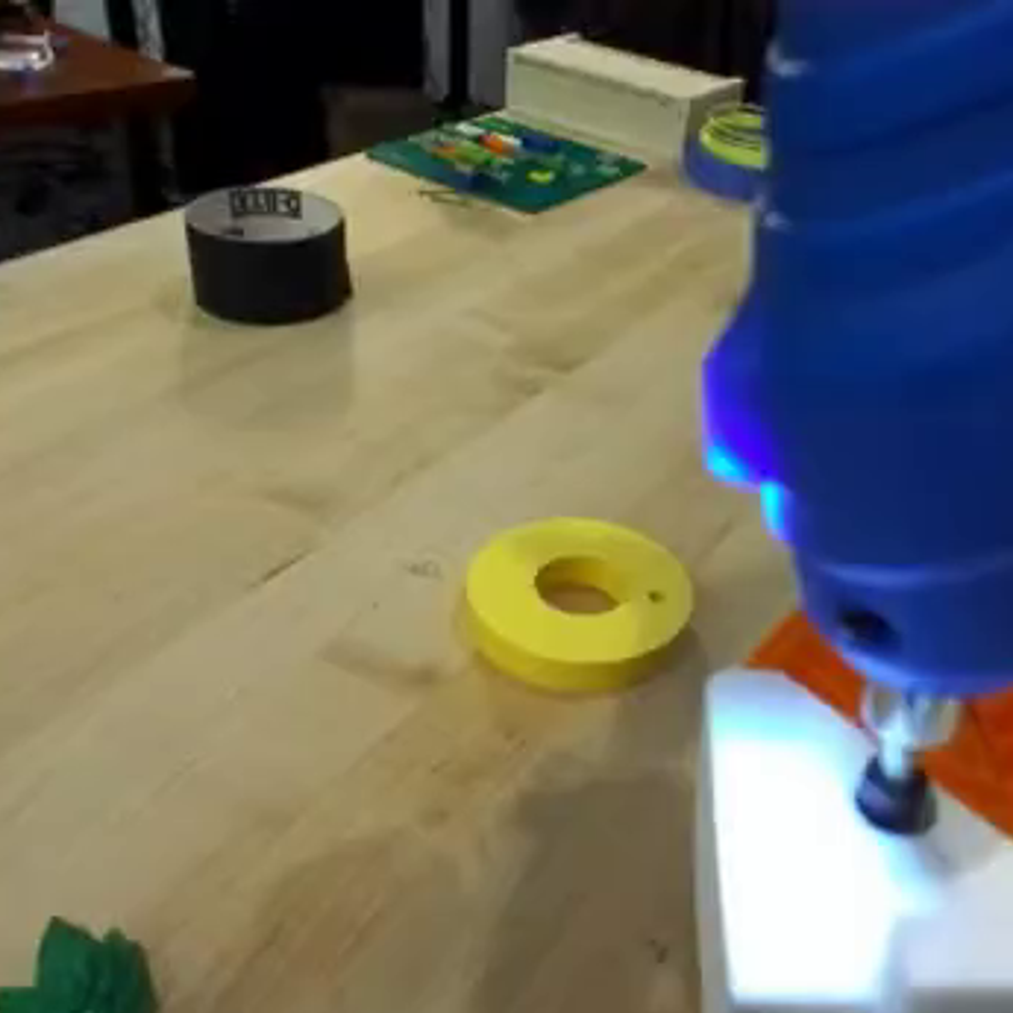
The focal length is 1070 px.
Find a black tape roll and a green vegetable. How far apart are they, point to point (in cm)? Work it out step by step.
Black tape roll: at (271, 251), depth ~ 57.0 cm
Green vegetable: at (77, 993), depth ~ 25.8 cm
Gap in the image plane ~ 27.2 cm
Depth gap = 57.0 - 25.8 = 31.2 cm
Total distance = sqrt(gap in the image plane**2 + depth gap**2) = sqrt(27.2**2 + 31.2**2) = 41.4 cm
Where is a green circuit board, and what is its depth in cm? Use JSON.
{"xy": [497, 157], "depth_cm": 86.2}
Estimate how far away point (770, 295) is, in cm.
11.6
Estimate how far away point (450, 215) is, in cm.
76.0
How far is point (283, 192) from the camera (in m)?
0.625
